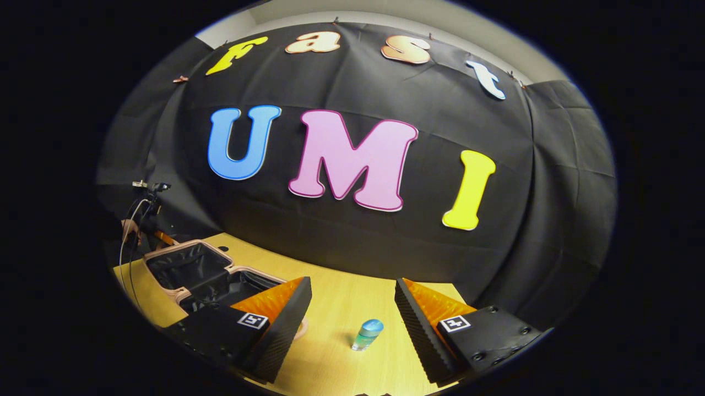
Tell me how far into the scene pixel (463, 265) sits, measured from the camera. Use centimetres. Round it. 57
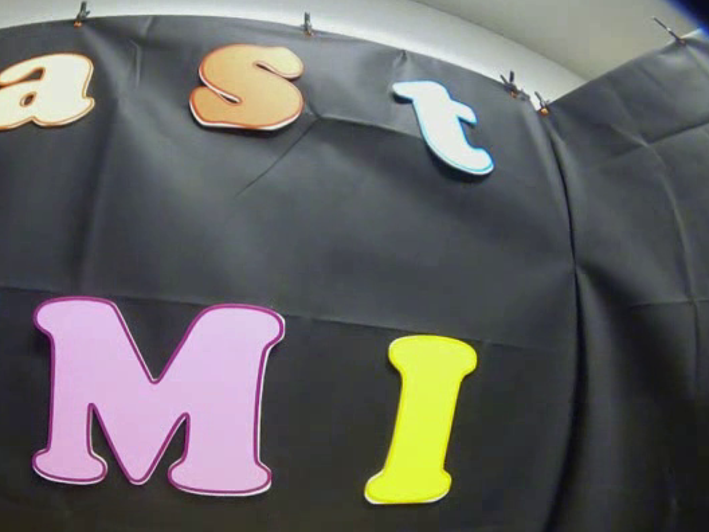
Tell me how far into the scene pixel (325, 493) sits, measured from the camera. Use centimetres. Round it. 55
